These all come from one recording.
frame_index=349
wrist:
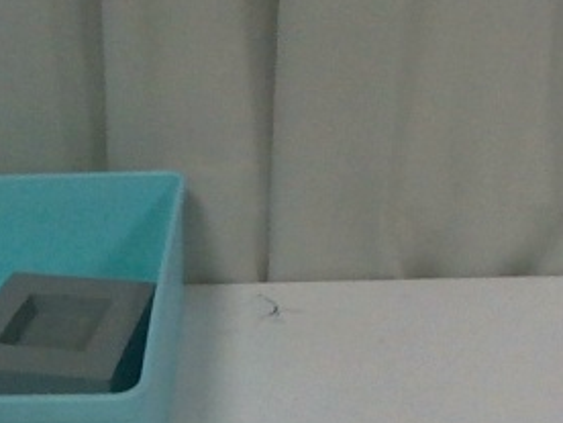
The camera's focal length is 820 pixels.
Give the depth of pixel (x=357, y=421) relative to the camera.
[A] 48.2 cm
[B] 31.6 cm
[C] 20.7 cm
A
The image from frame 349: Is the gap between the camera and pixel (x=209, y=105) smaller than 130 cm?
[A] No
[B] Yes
B
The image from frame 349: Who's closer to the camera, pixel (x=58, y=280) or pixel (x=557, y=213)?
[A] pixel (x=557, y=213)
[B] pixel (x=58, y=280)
B
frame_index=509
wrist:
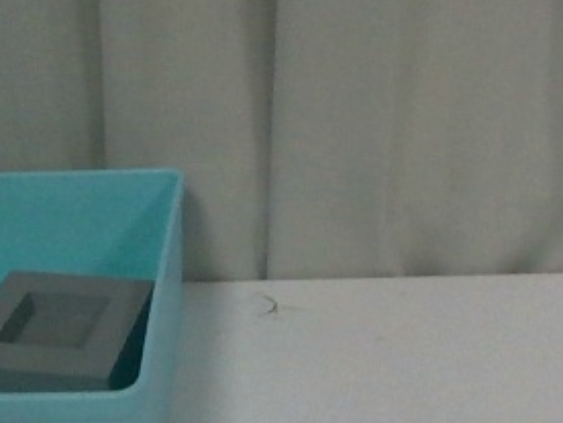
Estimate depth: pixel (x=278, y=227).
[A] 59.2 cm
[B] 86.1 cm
A
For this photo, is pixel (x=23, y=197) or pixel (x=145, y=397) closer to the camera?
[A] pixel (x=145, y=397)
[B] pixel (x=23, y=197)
A
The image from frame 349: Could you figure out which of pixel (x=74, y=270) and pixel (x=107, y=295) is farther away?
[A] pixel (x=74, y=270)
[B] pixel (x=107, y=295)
A
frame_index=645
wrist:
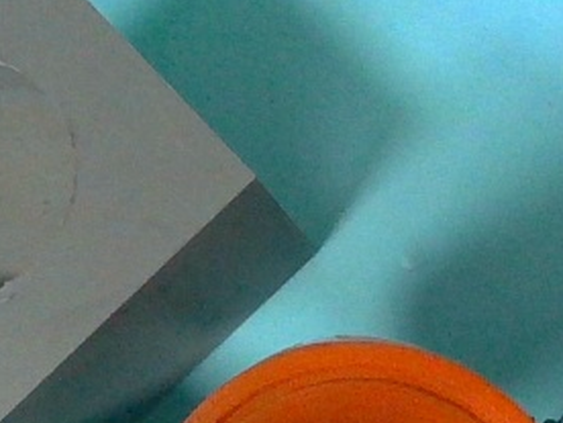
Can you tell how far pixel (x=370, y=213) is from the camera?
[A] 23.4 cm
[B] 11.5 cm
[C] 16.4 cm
A
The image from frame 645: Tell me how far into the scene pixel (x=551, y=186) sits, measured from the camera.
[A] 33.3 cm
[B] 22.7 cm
B
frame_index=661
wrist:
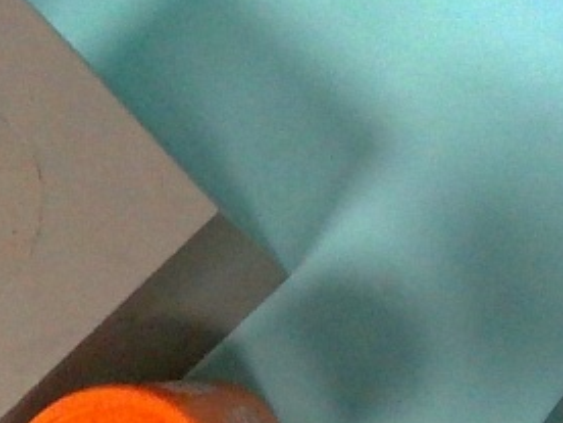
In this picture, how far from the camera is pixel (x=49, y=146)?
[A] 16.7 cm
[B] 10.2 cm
A
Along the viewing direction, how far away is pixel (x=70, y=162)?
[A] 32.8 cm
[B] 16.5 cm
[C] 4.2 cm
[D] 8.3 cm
B
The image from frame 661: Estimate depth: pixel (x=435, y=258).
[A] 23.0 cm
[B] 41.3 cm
A
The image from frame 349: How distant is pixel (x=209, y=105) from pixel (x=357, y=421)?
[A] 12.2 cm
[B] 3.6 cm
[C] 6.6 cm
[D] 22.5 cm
D
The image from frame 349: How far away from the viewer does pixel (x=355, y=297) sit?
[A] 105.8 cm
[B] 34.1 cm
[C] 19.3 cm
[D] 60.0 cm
D
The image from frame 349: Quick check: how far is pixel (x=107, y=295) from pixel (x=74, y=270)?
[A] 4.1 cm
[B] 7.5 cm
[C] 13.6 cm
C
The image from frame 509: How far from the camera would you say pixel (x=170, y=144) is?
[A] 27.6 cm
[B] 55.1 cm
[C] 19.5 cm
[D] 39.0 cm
B
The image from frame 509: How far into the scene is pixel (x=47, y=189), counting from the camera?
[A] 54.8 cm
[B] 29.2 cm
A
